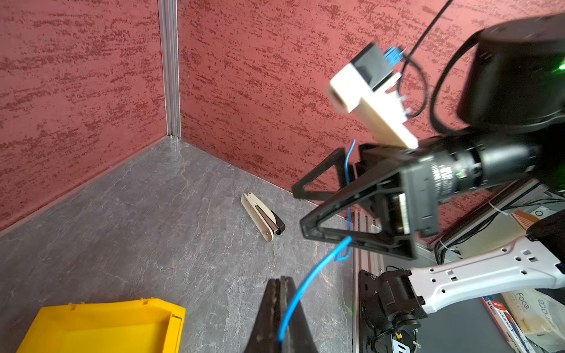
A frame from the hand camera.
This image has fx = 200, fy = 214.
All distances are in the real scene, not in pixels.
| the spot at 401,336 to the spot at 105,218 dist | 72.5 cm. |
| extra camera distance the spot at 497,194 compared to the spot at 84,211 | 10.3 cm. |
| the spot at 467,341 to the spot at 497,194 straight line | 37.1 cm. |
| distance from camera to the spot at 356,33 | 45.7 cm. |
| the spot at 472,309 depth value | 56.5 cm. |
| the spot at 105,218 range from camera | 45.0 cm. |
